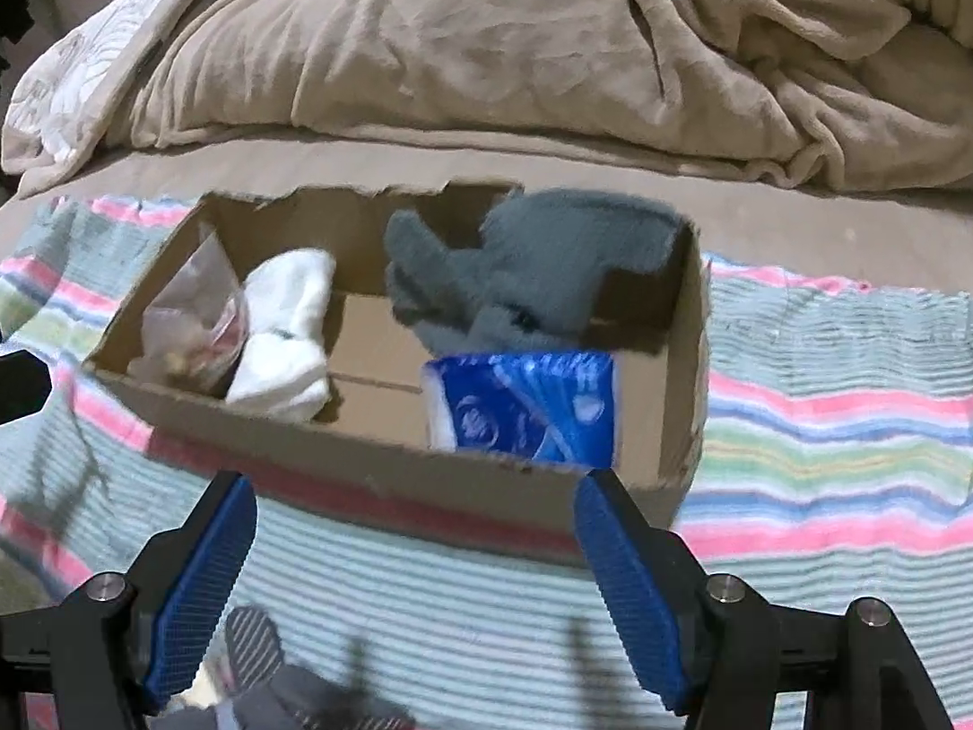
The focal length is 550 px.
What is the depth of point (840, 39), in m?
0.281
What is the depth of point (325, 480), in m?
0.225
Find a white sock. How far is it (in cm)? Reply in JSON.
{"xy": [281, 376], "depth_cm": 23.8}
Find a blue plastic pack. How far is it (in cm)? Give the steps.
Pixel: (550, 408)
Endpoints: (429, 409), (615, 409)
Apparent size = 615 - 429 = 186 px
Real size ≈ 6.9 cm
Depth = focal length * real size / apparent size = 550 * 6.9 / 186 = 20.4 cm
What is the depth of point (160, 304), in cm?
24.8
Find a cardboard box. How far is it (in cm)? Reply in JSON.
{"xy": [360, 464], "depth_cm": 19.1}
